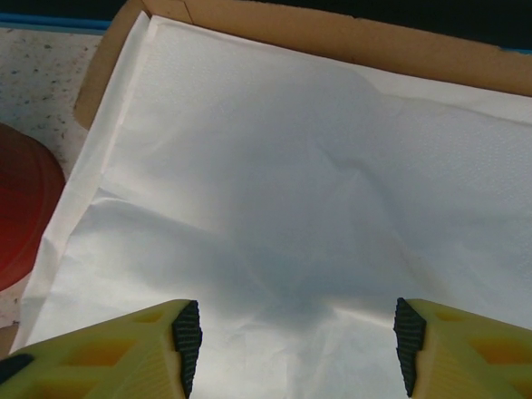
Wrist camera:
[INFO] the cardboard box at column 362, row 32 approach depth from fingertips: 3.6in
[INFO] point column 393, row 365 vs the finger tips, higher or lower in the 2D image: lower
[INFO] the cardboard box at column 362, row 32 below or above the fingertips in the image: above
